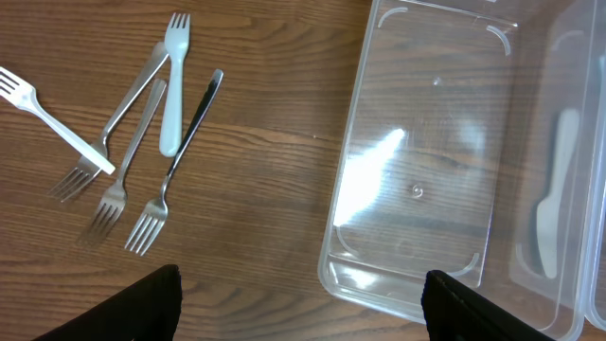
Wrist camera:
Q: Which side edge of the image, left or right, would the metal fork @ (152,219) reach first if pushed sideways along the shortest route out?
A: Left
Q: With only rightward moves allowed in the camera's view, which of the metal fork @ (152,219) or the white plastic utensil @ (17,90) should be moved to close the gap between them?
A: The white plastic utensil
Q: If y coordinates were measured upward from the bottom edge of the photo, which of the white plastic utensil @ (17,90) or the metal fork @ (152,219) would have the smaller y?
A: The metal fork
